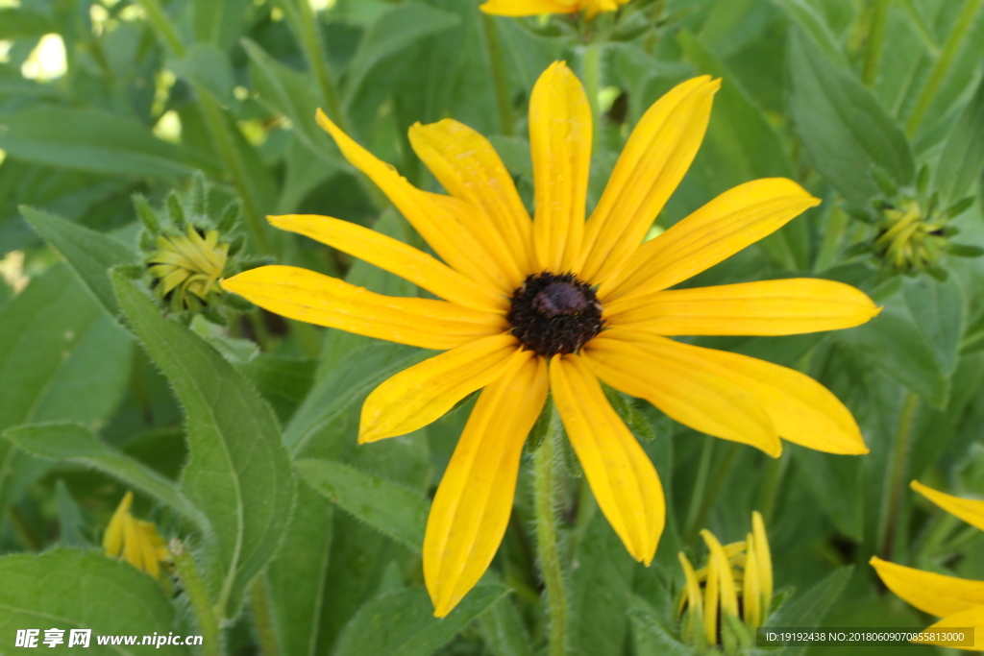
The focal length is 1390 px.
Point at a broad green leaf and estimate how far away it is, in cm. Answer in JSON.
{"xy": [221, 449], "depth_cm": 22.2}
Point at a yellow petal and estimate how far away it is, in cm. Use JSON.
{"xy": [362, 309], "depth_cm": 19.9}
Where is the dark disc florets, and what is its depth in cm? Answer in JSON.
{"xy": [554, 314], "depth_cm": 21.5}
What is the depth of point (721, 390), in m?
0.197
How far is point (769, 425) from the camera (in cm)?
19.1
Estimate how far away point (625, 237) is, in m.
0.223
